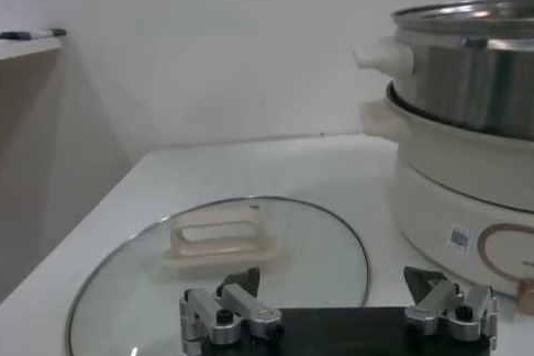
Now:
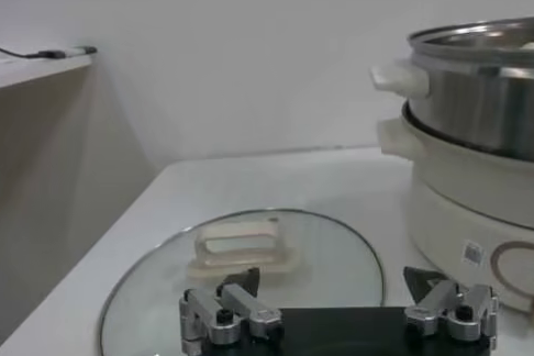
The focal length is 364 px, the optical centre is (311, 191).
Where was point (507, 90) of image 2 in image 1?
[494, 64]
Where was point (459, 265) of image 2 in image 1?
[446, 250]
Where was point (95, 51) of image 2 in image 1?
[64, 33]
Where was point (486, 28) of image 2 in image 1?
[472, 7]
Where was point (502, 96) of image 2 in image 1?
[489, 69]
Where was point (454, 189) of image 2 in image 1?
[439, 171]
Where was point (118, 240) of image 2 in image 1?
[91, 231]
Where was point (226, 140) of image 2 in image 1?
[206, 127]
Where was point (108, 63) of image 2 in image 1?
[78, 45]
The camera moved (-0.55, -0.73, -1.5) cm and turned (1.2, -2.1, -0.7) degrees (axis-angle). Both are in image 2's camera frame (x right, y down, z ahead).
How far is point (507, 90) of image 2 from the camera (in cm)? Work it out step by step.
In image 1: (494, 64)
Lens distortion: small
Without the rotation = (494, 64) rotated by (-1.2, 2.1, 0.7) degrees = (511, 72)
Parallax in y = 72 - 90 = -18 px
Pixels from centre = 72 - 191 = -119 px
Depth = (focal length * move down - pixels from centre * move ahead) / parallax = (364 * (-0.73) - (-119) * (-1.5)) / (-18) = (-265.72 - 178.5) / (-18) = -444.22 / (-18) = 24.7 cm
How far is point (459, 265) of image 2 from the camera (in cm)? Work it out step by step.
In image 1: (446, 250)
Lens distortion: small
Without the rotation = (446, 250) rotated by (-1.2, 2.1, 0.7) degrees = (461, 261)
Parallax in y = 261 - 265 = -4 px, too small to triangulate
Depth by eye ≈ 33.0 cm
